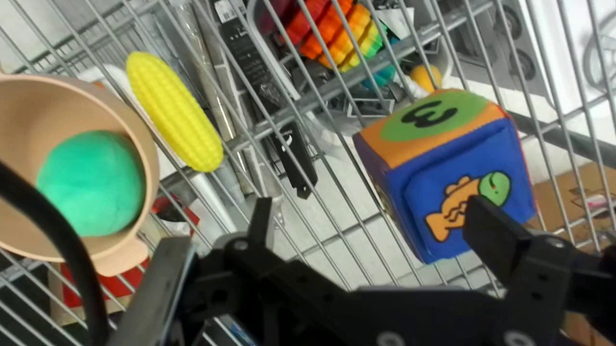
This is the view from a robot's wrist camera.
Query: I want a half-size crop that excludes the yellow corn-shaped toy at pixel (174,111). Which half do I discard, left or right? Answer in JSON.
Result: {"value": "left"}
Query: Reading the image from its top edge downward, does the ball at pixel (92,182) come before the yellow corn-shaped toy at pixel (174,111)? Answer in JSON.
Result: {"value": "no"}
Query: With y pointing up, when moving the mouse from the ball at pixel (92,182) to the yellow corn-shaped toy at pixel (174,111), is the vertical offset positive or negative? Answer in JSON.
Result: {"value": "positive"}
